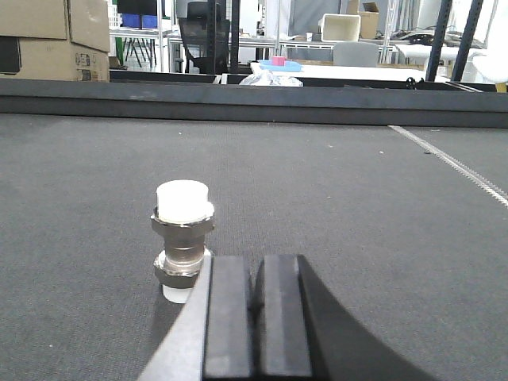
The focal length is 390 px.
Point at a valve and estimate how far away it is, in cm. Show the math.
Position in the image: (183, 237)
Edges: (182, 179), (182, 303)
Size in the image = 303 - 179 = 124 px
Physical size ≈ 10.1 cm
Distance = focal length * physical size / size in the image = 390 * 10.1 / 124 = 31.8 cm
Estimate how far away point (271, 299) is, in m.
0.091
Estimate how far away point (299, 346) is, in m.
0.080
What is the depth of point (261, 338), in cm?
8.2
